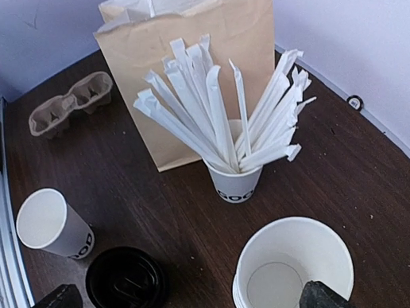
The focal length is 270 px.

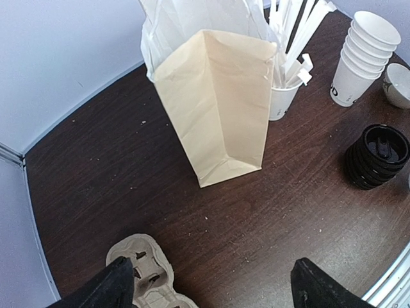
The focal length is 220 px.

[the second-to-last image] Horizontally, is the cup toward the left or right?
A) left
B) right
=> A)
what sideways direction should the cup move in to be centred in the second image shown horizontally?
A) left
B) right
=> A)
